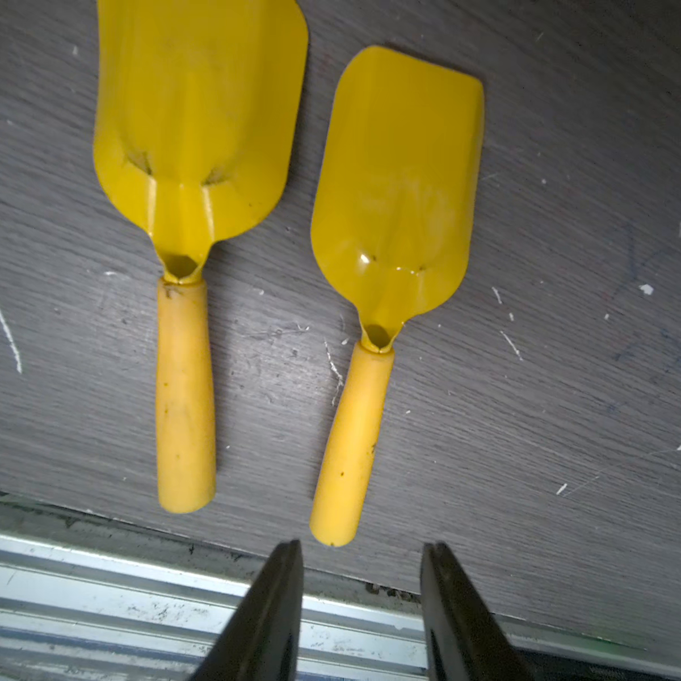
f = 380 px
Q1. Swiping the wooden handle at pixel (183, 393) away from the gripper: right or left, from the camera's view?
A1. Left.

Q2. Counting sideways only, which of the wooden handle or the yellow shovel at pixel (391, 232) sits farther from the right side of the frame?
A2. The wooden handle.

